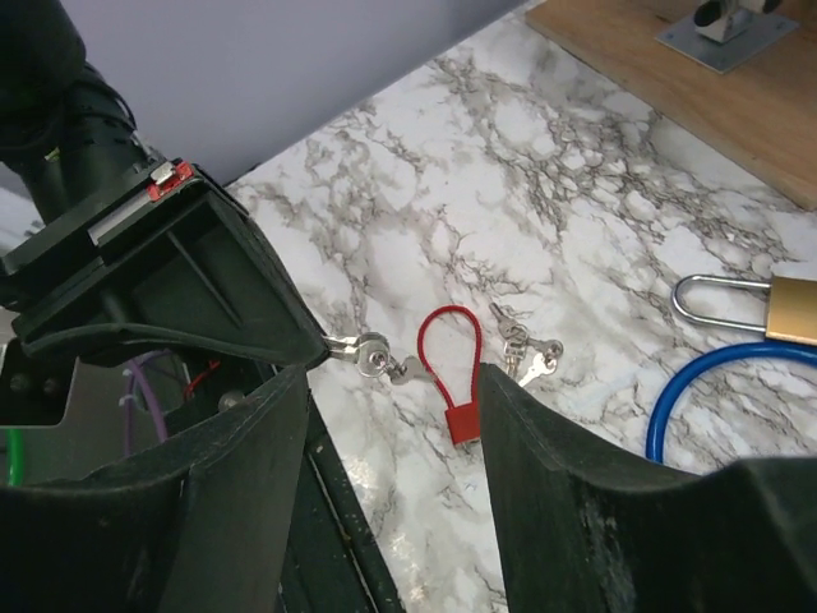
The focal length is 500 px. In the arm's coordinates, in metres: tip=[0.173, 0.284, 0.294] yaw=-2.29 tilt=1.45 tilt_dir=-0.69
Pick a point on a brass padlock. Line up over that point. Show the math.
Brass padlock: pixel (793, 296)
Spot straight below the gripper: (509, 530)
Gap right in the image ≈ 0.241 m
Gap up in the image ≈ 0.150 m
Image right, in the arm's axes = (cos(yaw), sin(yaw)) = (cos(-2.29), sin(-2.29)) = (-0.659, -0.752)
Image up, in the arm's axes = (-sin(yaw), cos(yaw)) = (0.752, -0.659)
Move = gap right × image right + gap up × image up = 0.241 × (-0.659, -0.752) + 0.150 × (0.752, -0.659) = (-0.046, -0.280) m
Goal = tip + move = (0.173, 0.284) + (-0.046, -0.280) = (0.127, 0.004) m
Length of the move = √((-0.046)² + (-0.280)²) = 0.284 m
Lined up before the move (within 0.02 m)? 0.284 ≥ 0.02, so no
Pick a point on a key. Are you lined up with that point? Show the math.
Key: pixel (540, 367)
Spot straight below the gripper: (509, 530)
Gap right in the image ≈ 0.043 m
Gap up in the image ≈ 0.129 m
Image right, in the arm's axes = (cos(yaw), sin(yaw)) = (cos(-2.29), sin(-2.29)) = (-0.659, -0.752)
Image up, in the arm's axes = (-sin(yaw), cos(yaw)) = (0.752, -0.659)
Move = gap right × image right + gap up × image up = 0.043 × (-0.659, -0.752) + 0.129 × (0.752, -0.659) = (0.069, -0.117) m
Goal = tip + move = (0.173, 0.284) + (0.069, -0.117) = (0.242, 0.167) m
Length of the move = √(0.069² + (-0.117)²) = 0.136 m
Lined up (within 0.02 m)? 0.136 ≥ 0.02, so no
